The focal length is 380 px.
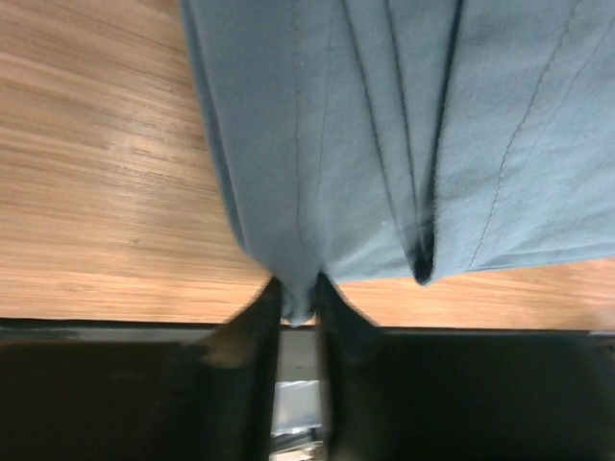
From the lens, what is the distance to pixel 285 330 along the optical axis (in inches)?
8.17

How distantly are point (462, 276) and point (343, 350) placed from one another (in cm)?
13.3

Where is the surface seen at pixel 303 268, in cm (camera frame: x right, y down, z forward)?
(-0.2, 1.3, 13.5)

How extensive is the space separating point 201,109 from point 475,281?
16.9 cm

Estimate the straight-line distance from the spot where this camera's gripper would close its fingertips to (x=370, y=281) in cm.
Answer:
3.9

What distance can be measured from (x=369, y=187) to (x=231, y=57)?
2.09 inches

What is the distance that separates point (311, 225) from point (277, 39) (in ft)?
0.197

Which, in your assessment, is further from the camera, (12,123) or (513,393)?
(12,123)

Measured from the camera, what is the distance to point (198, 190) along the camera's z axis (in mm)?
99

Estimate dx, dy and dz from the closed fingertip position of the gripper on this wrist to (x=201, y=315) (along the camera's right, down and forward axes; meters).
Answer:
(-0.046, 0.020, 0.023)

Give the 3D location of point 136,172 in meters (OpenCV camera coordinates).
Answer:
(-0.041, -0.014, 0.089)

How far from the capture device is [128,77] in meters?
0.069

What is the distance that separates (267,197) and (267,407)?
0.052 meters

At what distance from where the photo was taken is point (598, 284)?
0.240 meters

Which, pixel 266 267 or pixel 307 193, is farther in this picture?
pixel 266 267

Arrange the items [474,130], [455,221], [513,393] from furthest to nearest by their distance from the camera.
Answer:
1. [455,221]
2. [474,130]
3. [513,393]

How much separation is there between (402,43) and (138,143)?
2.29 inches

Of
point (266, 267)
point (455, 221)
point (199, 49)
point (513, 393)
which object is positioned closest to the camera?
point (513, 393)

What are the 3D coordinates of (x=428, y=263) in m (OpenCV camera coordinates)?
(0.043, 0.011, 0.137)

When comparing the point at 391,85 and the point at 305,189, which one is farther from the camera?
the point at 305,189

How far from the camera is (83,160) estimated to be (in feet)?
0.274

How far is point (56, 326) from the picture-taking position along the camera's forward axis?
0.506ft

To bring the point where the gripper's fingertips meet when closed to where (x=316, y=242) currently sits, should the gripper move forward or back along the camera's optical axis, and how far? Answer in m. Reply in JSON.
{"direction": "back", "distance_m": 0.024}

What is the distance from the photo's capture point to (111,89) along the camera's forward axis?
0.070m

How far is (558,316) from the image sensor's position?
30.1cm

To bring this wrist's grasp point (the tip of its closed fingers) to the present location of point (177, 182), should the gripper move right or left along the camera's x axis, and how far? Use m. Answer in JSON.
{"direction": "left", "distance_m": 0.030}

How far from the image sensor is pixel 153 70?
0.225 ft
